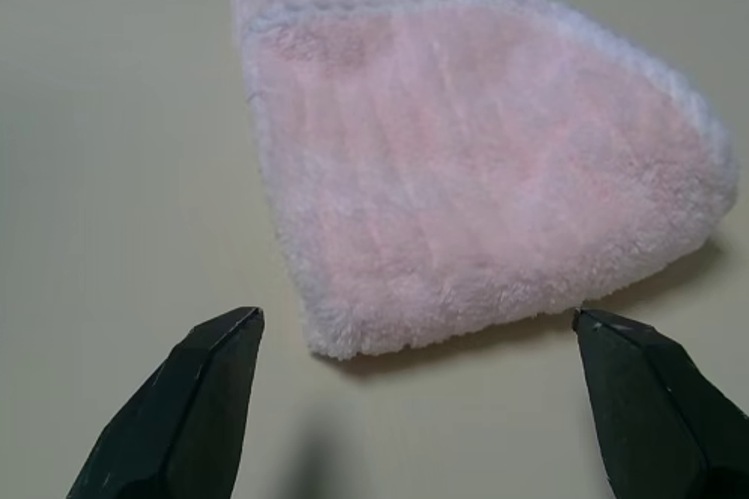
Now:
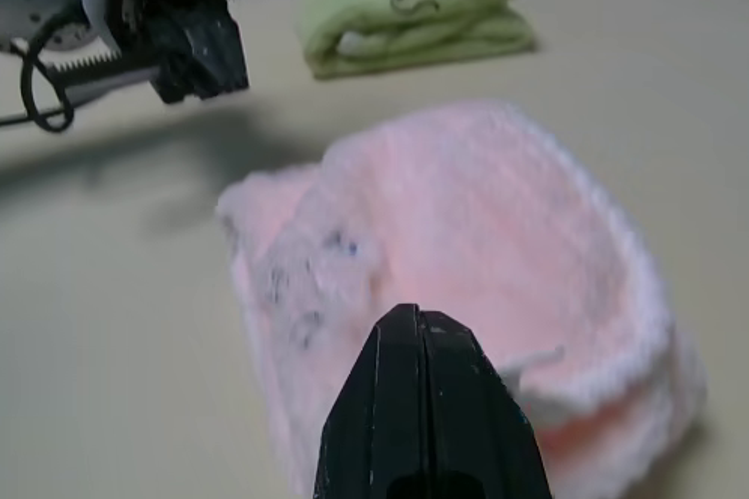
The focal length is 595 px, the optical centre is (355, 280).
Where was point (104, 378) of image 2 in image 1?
[115, 173]
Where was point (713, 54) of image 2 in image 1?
out of view
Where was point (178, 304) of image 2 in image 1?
[191, 110]
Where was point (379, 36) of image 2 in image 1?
out of view
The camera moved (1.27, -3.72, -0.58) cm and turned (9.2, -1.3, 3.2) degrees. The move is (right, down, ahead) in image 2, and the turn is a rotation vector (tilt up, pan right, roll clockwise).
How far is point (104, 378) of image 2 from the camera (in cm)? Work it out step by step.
In image 1: (115, 173)
Lens distortion: small
Without the rotation = (115, 173) rotated by (-9.2, 1.3, -3.2) degrees = (131, 283)
Parallax in y = 283 - 378 = -95 px
Pixels from centre = 283 - 280 = 3 px
Depth = (focal length * move down - pixels from centre * move ahead) / parallax = (595 * (-3.72) - 3 * (-0.58)) / (-95) = (-2213.4 - (-1.74)) / (-95) = -2211.66 / (-95) = 23.3 cm
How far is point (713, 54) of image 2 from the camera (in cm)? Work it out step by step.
In image 1: out of view, so can't triangulate
Depth ≈ 42.1 cm
